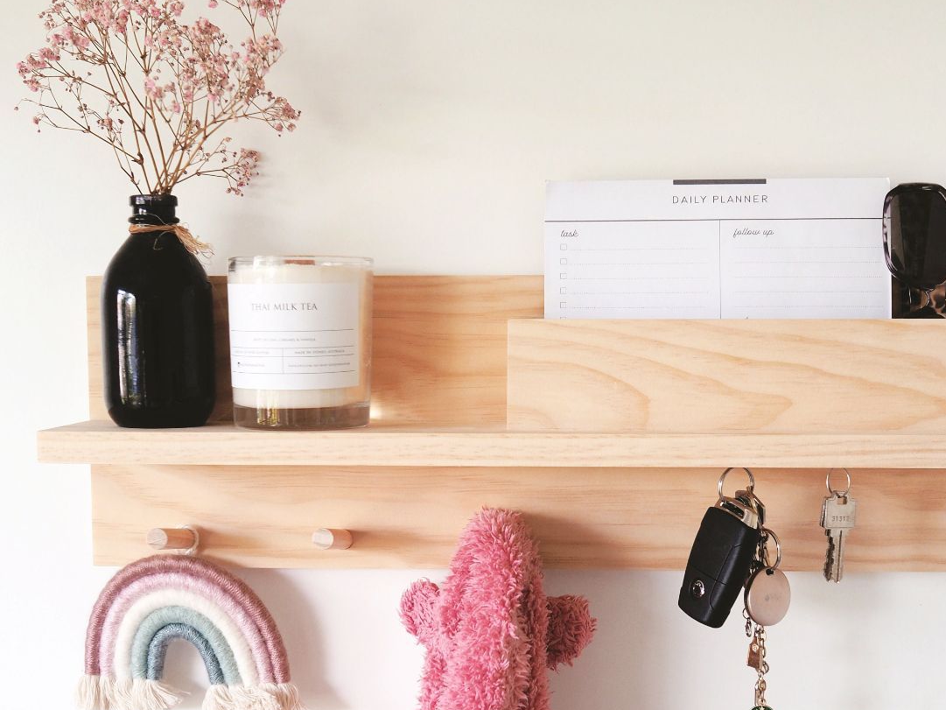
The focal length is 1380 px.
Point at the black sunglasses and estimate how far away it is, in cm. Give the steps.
Pixel: (920, 248)
Endpoints: (918, 184), (923, 317)
Apparent size = sqrt((923 - 918)^2 + (317 - 184)^2) = 133 px
True size ≈ 8.2 cm
Distance from the camera = focal length * true size / apparent size = 1380 * 8.2 / 133 = 85.1 cm
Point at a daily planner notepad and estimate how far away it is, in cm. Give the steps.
Pixel: (714, 249)
Endpoints: (544, 249), (881, 247)
Apparent size = sqrt((881 - 544)^2 + (249 - 247)^2) = 337 px
True size ≈ 21.2 cm
Distance from the camera = focal length * true size / apparent size = 1380 * 21.2 / 337 = 86.8 cm
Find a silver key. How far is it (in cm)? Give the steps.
Pixel: (837, 530)
Endpoints: (831, 579), (840, 494)
Apparent size = sqrt((840 - 831)^2 + (579 - 494)^2) = 85 px
True size ≈ 5.3 cm
Distance from the camera = focal length * true size / apparent size = 1380 * 5.3 / 85 = 86.0 cm
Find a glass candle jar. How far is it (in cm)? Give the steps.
Pixel: (301, 340)
Endpoints: (299, 256), (301, 426)
Apparent size = sqrt((301 - 299)^2 + (426 - 256)^2) = 170 px
True size ≈ 10.1 cm
Distance from the camera = focal length * true size / apparent size = 1380 * 10.1 / 170 = 82.0 cm
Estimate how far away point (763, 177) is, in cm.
88.6
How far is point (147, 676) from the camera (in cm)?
91.2
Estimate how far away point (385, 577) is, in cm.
92.6
